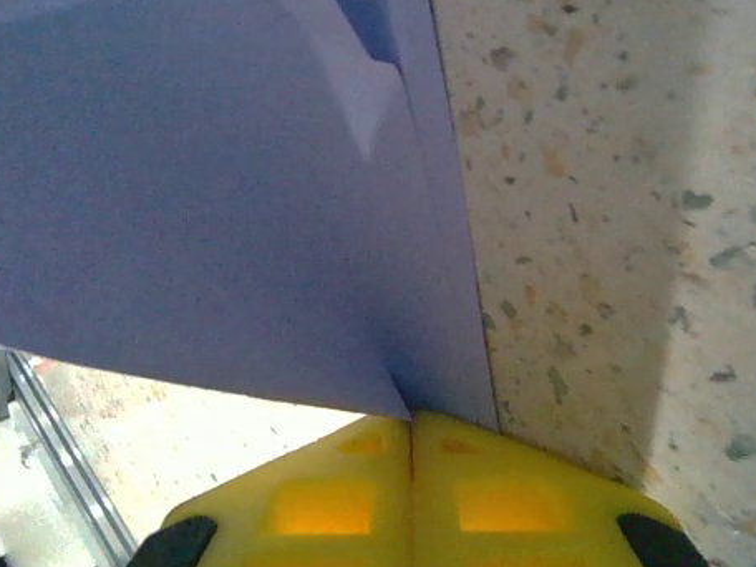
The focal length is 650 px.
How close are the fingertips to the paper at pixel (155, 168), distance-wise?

Approximately 5.9 cm.

